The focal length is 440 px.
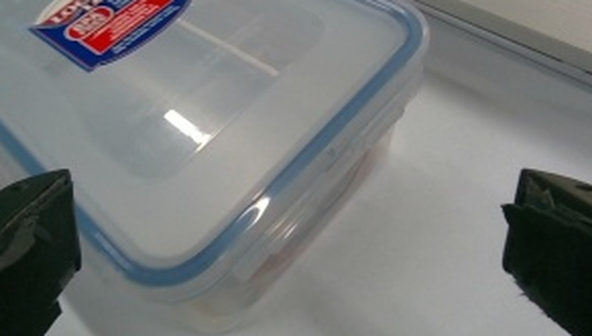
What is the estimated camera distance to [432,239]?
0.586 feet

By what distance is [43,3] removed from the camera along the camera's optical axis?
0.560ft

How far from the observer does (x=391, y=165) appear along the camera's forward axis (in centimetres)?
19.8

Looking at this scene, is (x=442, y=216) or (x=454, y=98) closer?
(x=442, y=216)

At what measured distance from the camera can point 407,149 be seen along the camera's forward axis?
0.202 metres

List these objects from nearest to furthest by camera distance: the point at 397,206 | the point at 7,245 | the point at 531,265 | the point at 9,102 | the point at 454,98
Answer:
the point at 7,245, the point at 531,265, the point at 9,102, the point at 397,206, the point at 454,98

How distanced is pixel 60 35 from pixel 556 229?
0.554 feet

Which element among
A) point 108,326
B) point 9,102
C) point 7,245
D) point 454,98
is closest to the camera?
point 7,245

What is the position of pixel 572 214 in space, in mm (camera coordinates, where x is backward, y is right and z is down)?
(-80, 47, 8)

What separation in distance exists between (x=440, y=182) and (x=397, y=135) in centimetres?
2.9

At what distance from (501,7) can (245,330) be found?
0.637 feet

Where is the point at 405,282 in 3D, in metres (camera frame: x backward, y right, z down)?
(-0.170, 0.040, 0.042)

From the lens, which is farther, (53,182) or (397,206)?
(397,206)

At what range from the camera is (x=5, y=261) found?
6.2 cm

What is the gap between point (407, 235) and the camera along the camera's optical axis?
0.591ft

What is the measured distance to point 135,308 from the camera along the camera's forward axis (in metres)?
0.169

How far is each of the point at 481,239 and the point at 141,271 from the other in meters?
0.129

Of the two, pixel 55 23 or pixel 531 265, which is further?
pixel 55 23

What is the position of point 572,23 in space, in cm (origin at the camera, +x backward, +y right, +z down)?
(-21.6, 12.7, -6.7)

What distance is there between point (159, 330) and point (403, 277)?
0.094 meters

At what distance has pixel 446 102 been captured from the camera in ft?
0.705

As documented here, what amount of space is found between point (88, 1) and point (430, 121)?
0.158 metres

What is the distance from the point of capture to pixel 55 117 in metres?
0.140
